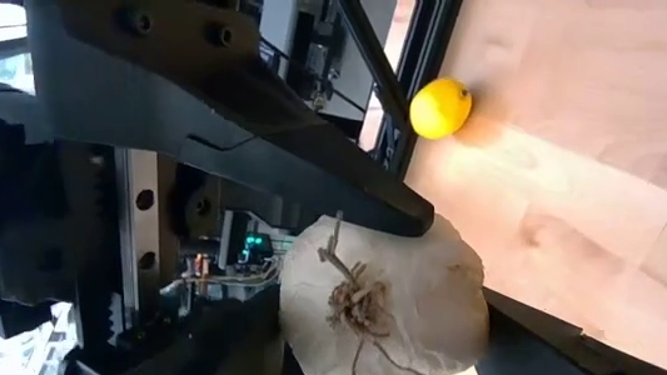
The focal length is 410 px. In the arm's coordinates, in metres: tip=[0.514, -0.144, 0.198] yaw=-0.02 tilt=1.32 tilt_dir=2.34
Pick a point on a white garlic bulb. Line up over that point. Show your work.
White garlic bulb: pixel (382, 313)
Going straight down, the gripper lands: right of the picture
Error right in the picture ≈ 0.026 m (measured in the arm's xy plane; from this camera angle, the point appears left of the landing spot)
Error up in the picture ≈ -0.009 m
Picture right, in the arm's axes = (cos(yaw), sin(yaw)) = (cos(-0.02), sin(-0.02)) = (1.000, -0.020)
Picture up, in the arm's axes = (-sin(yaw), cos(yaw)) = (0.020, 1.000)
Move = error right × picture right + error up × picture up = 0.026 × (1.000, -0.020) + (-0.009) × (0.020, 1.000) = (0.026, -0.010) m
Target = tip + move = (0.514, -0.144) + (0.026, -0.010) = (0.540, -0.154) m
Length of the move = √(0.026² + (-0.010)²) = 0.028 m
Lined up already (within 0.02 m)? 0.028 ≥ 0.02, so no
